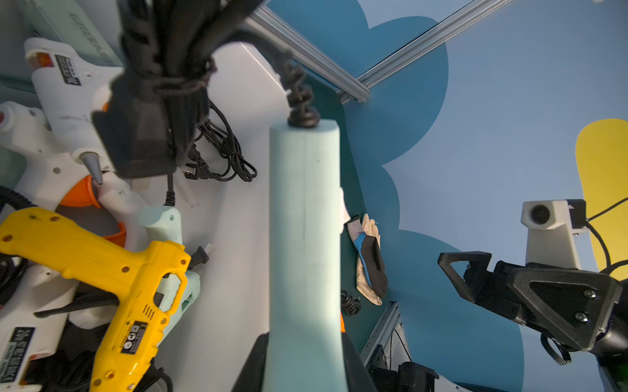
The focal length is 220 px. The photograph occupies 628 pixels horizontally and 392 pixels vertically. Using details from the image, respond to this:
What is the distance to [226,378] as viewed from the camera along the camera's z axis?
0.201 meters

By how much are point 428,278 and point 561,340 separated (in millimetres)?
549

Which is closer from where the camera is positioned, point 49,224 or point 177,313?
point 49,224

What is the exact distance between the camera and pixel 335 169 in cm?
6.9

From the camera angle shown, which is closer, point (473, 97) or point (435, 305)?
point (473, 97)

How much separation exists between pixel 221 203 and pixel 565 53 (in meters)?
0.769

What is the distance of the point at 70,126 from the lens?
6.21 inches

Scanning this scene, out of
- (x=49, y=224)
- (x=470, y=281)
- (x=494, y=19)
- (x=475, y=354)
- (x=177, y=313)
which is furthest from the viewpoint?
(x=475, y=354)

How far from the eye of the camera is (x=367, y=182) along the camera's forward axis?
0.768 m

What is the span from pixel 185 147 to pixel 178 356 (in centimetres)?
25.2

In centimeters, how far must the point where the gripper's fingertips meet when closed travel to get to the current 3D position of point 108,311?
17.1

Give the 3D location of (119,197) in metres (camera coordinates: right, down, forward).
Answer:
(-0.180, -0.012, 0.208)

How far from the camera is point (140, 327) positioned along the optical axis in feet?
0.524

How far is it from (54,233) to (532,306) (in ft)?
1.286

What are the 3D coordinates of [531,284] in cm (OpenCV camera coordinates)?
(22.6, 7.0, 22.4)

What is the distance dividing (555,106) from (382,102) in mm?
396

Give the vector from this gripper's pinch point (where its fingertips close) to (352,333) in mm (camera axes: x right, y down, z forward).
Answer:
(102, 226, 438)

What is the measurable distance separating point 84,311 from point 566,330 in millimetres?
399

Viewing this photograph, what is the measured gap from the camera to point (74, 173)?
17.3cm

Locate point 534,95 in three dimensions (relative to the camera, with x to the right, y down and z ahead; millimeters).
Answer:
(527, -254, 515)

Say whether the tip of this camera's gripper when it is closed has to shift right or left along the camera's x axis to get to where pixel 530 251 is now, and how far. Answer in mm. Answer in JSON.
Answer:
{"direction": "right", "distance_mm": 266}

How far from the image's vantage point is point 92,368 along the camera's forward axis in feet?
0.542

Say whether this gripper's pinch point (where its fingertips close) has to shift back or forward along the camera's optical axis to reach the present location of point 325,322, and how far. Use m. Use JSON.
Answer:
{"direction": "back", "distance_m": 0.027}

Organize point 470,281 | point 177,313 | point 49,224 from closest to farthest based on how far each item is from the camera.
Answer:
point 49,224 → point 177,313 → point 470,281

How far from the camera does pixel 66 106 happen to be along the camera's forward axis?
0.524 ft

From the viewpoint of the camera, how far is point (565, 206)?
0.237 meters

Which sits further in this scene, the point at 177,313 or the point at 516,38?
the point at 516,38
